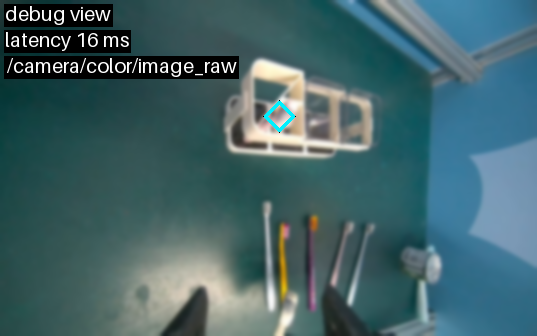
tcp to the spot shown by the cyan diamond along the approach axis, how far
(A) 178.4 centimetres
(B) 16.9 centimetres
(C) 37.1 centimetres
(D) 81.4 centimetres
B
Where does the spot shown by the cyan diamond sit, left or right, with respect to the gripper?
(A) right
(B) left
A
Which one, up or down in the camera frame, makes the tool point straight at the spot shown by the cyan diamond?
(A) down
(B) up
B
